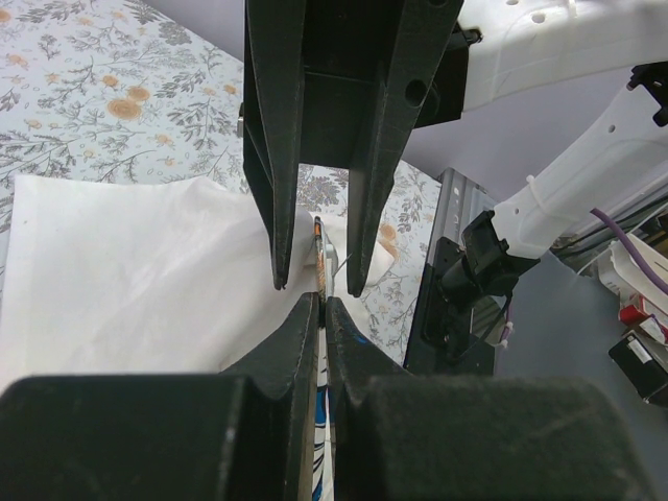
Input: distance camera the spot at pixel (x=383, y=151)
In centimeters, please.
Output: I'd estimate 15.4 centimeters.
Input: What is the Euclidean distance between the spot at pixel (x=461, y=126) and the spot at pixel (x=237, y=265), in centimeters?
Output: I'd say 48.6 centimeters.
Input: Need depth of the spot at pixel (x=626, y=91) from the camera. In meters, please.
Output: 0.348 meters.
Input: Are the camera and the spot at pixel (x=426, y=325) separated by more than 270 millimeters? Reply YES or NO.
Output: YES
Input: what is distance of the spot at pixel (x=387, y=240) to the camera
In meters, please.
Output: Roughly 0.608 meters from the viewpoint.
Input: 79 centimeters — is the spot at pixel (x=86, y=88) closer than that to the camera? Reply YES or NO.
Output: YES
